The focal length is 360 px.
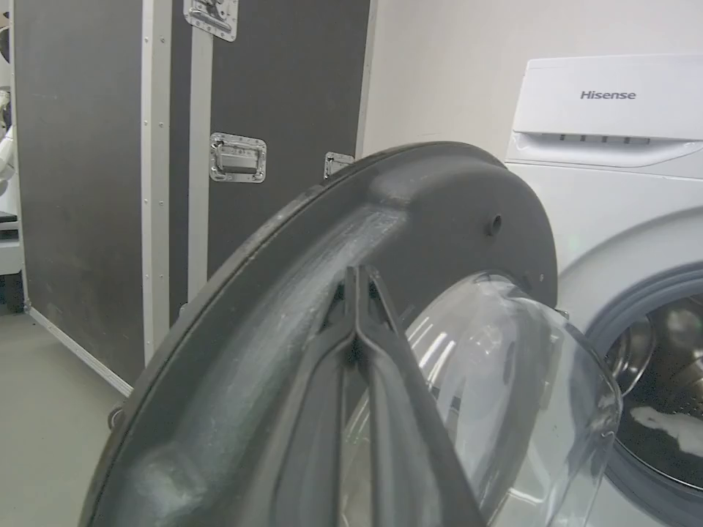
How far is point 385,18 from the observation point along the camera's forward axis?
42.27 inches

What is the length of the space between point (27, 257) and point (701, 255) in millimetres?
1574

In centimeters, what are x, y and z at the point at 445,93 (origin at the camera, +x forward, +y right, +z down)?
(99.5, 26.7, -48.4)

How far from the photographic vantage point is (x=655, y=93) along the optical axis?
362mm

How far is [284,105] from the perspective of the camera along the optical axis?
0.870 m

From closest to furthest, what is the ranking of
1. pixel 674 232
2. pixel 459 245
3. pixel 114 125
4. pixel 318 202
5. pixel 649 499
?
1. pixel 318 202
2. pixel 459 245
3. pixel 674 232
4. pixel 649 499
5. pixel 114 125

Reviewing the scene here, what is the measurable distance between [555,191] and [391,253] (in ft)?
1.163

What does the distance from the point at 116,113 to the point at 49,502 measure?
78.2cm

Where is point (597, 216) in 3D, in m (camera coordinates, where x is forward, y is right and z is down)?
(0.404, 0.287, -0.055)

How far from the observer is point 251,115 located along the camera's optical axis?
2.635 feet

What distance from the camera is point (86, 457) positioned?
79.0cm

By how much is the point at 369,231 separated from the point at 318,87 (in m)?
0.919

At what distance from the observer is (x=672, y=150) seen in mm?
351

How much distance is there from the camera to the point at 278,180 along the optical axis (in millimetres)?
921

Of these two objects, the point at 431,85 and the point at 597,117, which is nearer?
the point at 597,117

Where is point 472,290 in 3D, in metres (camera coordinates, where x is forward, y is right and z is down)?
(0.223, 0.076, 0.018)

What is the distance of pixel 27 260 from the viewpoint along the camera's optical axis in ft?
3.638

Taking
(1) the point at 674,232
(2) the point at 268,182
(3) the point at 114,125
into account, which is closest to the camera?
(1) the point at 674,232

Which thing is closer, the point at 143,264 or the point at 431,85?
the point at 143,264

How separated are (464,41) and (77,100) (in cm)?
97.2

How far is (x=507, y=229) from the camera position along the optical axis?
0.843 ft

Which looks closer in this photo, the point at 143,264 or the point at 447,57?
the point at 143,264

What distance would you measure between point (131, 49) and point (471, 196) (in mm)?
726
